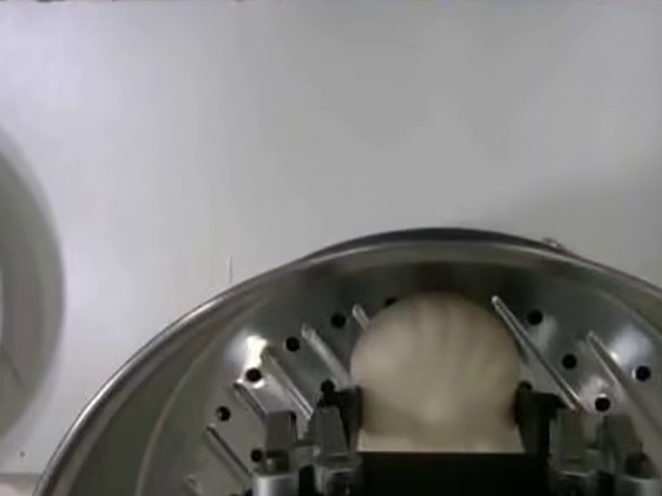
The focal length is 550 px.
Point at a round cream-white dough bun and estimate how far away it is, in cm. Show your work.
Location: (433, 358)
Endpoints: (351, 373), (517, 373)
Span in the image = 517 - 351 = 166 px
Physical span ≈ 7.0 cm
Distance from the camera = focal length · physical span / span in the image = 550 · 7.0 / 166 = 23.2 cm
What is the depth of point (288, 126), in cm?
37.9
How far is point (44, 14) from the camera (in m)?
0.375
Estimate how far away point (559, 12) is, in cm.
37.0
